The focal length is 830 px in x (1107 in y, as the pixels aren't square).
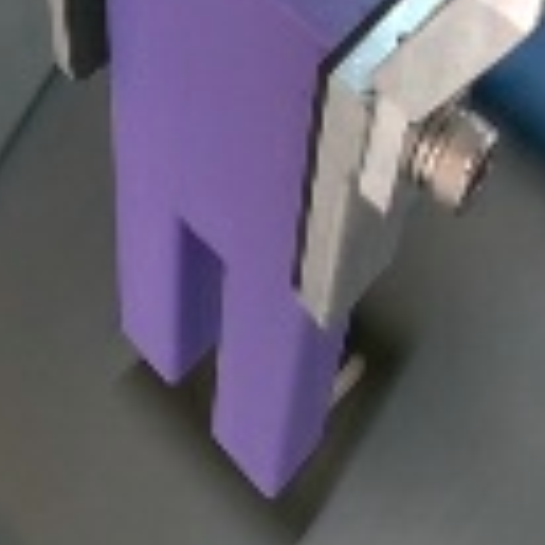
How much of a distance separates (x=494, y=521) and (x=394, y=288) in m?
0.11

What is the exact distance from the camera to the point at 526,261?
0.48 meters

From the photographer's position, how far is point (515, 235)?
0.48 m

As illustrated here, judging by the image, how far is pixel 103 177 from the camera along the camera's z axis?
0.53 meters

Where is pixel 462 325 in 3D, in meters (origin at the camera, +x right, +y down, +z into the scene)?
(0.105, 0.023, 0.477)

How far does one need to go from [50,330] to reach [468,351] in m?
0.26

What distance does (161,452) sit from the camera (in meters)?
0.49

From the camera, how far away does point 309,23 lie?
0.394ft

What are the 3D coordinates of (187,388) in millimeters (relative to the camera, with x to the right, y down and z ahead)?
(-50, 51, 474)

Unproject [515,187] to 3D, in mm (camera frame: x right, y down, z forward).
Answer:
(135, -35, 484)

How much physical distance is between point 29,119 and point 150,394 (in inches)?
7.06

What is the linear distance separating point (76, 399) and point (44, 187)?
0.358 ft

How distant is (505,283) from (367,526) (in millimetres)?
127

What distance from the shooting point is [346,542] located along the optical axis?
0.47 metres

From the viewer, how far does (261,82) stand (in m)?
0.13

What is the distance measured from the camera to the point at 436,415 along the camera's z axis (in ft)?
1.55

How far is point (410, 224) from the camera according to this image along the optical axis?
0.49 meters

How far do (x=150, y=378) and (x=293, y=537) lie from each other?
0.348 ft
